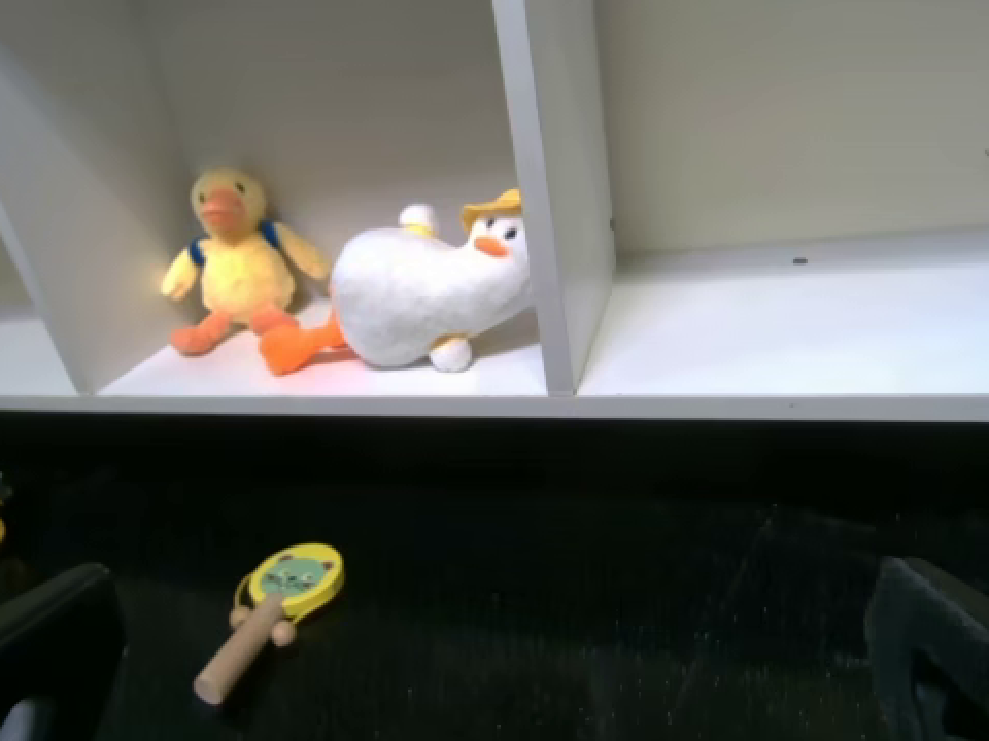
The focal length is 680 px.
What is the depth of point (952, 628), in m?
0.074
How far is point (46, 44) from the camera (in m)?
0.408
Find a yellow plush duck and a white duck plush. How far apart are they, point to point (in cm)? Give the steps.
Yellow plush duck: pixel (248, 285), depth ~ 47.1 cm
White duck plush: pixel (427, 291), depth ~ 34.7 cm
Difference in the image plane ~ 13.0 cm
Depth difference = 47.1 - 34.7 = 12.4 cm
Distance = sqrt(difference in the image plane**2 + depth difference**2) = sqrt(13.0**2 + 12.4**2) = 18.0 cm
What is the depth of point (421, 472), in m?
0.437
